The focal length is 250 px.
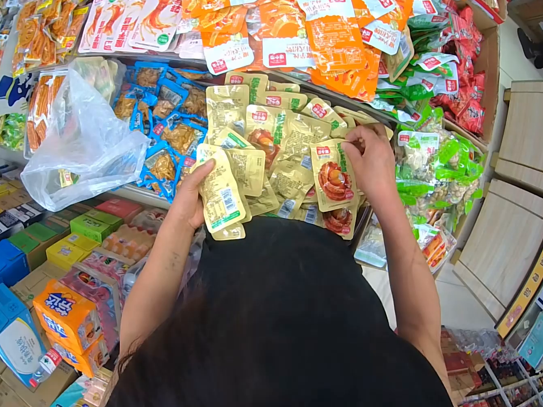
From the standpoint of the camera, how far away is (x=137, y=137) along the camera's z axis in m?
0.309

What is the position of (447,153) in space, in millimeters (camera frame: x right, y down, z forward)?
(318, -98, 364)

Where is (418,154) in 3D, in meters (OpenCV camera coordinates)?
(0.254, -0.089, 0.375)

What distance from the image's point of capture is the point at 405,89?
31.9 cm

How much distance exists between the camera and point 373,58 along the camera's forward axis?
274 mm

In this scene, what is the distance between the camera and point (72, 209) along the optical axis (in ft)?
3.730

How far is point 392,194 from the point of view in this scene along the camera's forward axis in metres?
0.323

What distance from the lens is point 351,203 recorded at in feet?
1.366

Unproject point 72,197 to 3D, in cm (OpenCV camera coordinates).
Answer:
(-35.7, -2.0, 34.3)

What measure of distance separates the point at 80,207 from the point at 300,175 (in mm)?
1397

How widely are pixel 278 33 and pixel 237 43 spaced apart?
0.056 m

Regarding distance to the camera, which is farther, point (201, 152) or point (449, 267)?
point (449, 267)

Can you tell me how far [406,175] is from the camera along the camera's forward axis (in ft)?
1.344

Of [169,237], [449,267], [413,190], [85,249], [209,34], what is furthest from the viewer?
[449,267]

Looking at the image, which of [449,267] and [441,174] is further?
[449,267]

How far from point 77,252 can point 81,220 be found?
0.254 m

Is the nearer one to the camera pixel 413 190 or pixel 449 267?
pixel 413 190

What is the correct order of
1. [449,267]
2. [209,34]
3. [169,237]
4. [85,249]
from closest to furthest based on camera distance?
[209,34], [169,237], [85,249], [449,267]

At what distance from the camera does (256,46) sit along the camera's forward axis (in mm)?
292

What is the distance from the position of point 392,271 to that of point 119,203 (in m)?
1.503

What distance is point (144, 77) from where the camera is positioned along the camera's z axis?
37.7cm

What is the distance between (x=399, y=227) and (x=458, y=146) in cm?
22.2

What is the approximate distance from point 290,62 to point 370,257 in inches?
15.58
